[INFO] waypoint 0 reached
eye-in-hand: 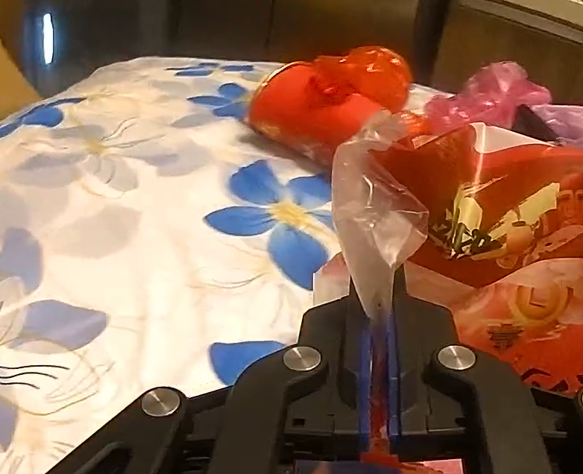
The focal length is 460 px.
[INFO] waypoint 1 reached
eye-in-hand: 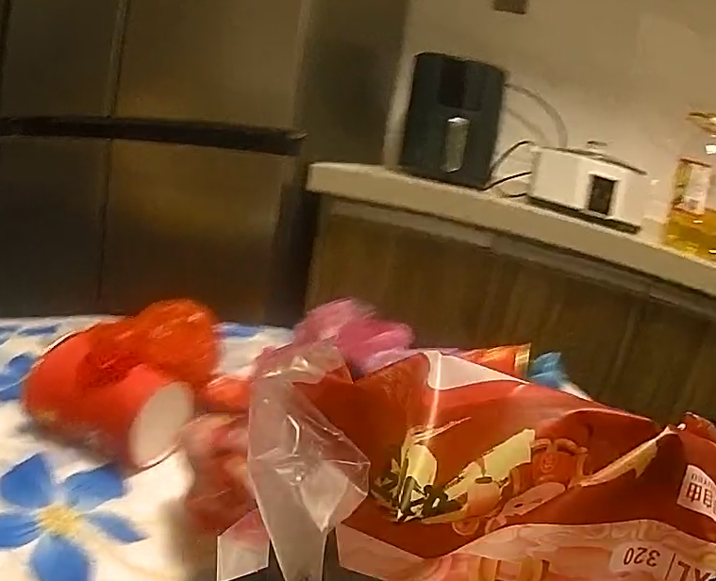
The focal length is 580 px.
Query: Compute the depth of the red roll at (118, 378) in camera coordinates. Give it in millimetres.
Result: 303 mm.
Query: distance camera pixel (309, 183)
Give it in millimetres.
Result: 1051 mm from the camera.
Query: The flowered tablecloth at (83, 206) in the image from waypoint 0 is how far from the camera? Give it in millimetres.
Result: That's 233 mm.
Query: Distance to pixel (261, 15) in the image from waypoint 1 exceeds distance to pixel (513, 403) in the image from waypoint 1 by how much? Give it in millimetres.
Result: About 770 mm.
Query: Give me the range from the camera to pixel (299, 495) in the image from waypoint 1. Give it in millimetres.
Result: It's roughly 103 mm from the lens.
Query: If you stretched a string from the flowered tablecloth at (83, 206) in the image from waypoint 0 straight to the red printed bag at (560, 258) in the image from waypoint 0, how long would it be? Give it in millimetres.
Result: I get 224 mm.
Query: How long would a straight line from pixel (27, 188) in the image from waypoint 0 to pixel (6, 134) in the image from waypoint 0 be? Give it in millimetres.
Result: About 99 mm.
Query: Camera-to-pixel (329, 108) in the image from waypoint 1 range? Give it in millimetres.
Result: Close to 1082 mm.
